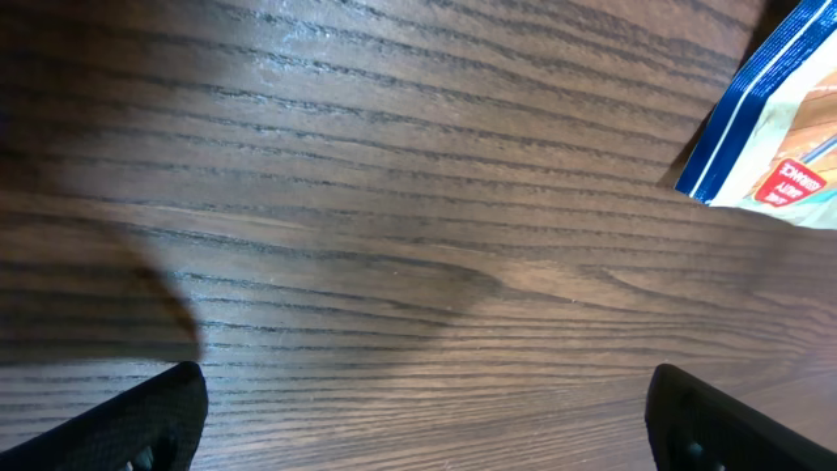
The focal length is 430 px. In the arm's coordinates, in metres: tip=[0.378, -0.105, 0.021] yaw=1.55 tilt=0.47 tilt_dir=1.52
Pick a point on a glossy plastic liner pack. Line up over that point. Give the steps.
Glossy plastic liner pack: at (763, 161)
Spot straight below the gripper: (371, 316)
Gap right in the picture ≈ 0.142 m
Gap up in the picture ≈ 0.031 m
Picture right, in the arm's axes = (cos(yaw), sin(yaw)) = (cos(1.55), sin(1.55)) = (0.021, 1.000)
Picture up, in the arm's axes = (-sin(yaw), cos(yaw)) = (-1.000, 0.021)
Move = gap right × picture right + gap up × picture up = 0.142 × (0.021, 1.000) + 0.031 × (-1.000, 0.021) = (-0.028, 0.143) m
Goal = tip + move = (0.378, -0.105) + (-0.028, 0.143) = (0.350, 0.038) m
Distance to move = √((-0.028)² + 0.143²) = 0.146 m
Lined up already (within 0.02 m)? 0.146 ≥ 0.02, so no
